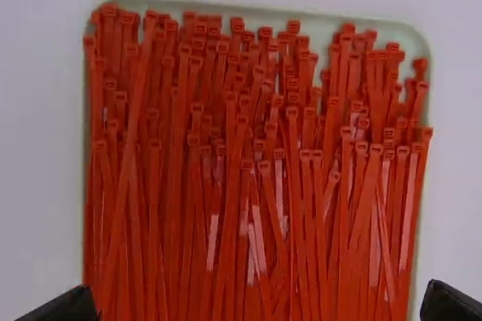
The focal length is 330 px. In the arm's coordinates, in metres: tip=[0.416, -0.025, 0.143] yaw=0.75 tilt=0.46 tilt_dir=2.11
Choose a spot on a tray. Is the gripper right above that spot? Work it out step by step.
Tray: pixel (318, 25)
Going straight down, the gripper lands at: (237, 224)
Offset right in the image ≈ 0.063 m
Offset up in the image ≈ 0.152 m
Image right, in the arm's axes = (cos(yaw), sin(yaw)) = (cos(0.75), sin(0.75)) = (0.732, 0.682)
Image up, in the arm's axes = (-sin(yaw), cos(yaw)) = (-0.682, 0.732)
Move = offset right × image right + offset up × image up = 0.063 × (0.732, 0.682) + 0.152 × (-0.682, 0.732) = (-0.058, 0.154) m
Goal = tip + move = (0.416, -0.025) + (-0.058, 0.154) = (0.358, 0.129) m
Length of the move = √((-0.058)² + 0.154²) = 0.165 m
Lined up (within 0.02 m)? 0.165 ≥ 0.02, so no
